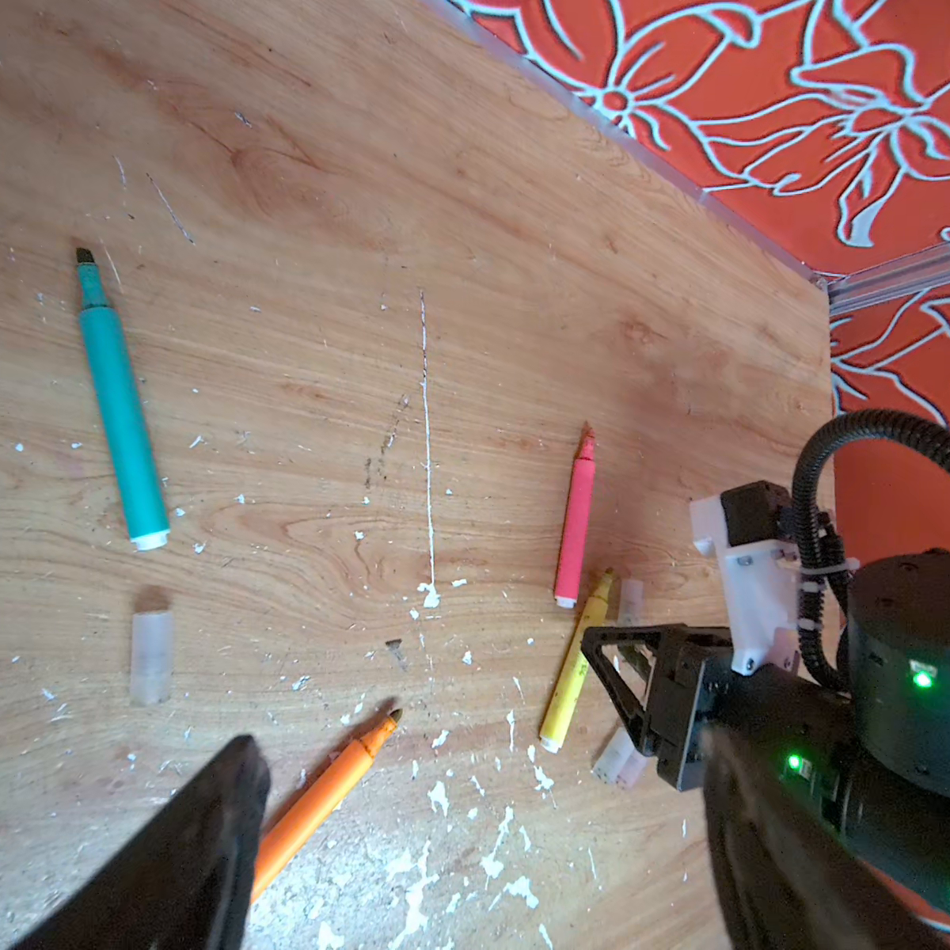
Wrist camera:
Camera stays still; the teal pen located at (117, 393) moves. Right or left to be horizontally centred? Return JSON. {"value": "right"}
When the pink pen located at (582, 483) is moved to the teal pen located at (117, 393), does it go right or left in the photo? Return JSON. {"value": "left"}
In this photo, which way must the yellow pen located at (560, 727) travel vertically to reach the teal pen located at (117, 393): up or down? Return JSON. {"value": "up"}
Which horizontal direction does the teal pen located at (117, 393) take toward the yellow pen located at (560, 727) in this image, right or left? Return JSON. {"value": "right"}
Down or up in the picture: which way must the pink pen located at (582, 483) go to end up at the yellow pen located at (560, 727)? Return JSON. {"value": "down"}
